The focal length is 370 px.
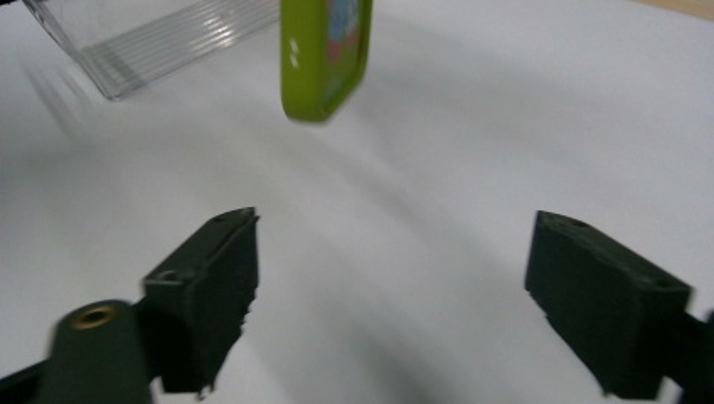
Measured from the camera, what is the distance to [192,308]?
0.207 feet

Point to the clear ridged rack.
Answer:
[160,39]

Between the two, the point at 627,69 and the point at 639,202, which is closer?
the point at 639,202

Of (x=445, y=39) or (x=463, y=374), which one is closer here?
(x=463, y=374)

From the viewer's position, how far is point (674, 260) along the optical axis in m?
0.162

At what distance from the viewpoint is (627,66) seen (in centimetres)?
24.9

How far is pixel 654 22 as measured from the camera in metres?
0.280

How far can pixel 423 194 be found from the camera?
195mm

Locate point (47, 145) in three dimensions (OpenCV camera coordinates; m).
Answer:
(-0.210, -0.038, 0.246)

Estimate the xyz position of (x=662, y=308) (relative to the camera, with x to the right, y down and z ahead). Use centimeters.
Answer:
(5.3, 1.9, 6.3)

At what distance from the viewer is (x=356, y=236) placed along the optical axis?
183mm

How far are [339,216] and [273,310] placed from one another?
5.7 centimetres

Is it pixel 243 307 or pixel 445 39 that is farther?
pixel 445 39

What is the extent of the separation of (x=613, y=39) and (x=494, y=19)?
0.292 feet

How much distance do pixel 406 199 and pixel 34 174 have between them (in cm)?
23.4

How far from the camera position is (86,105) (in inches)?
10.68

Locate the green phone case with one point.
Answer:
[325, 54]

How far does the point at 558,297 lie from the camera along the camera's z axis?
3.33 inches

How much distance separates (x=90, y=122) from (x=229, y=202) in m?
0.143
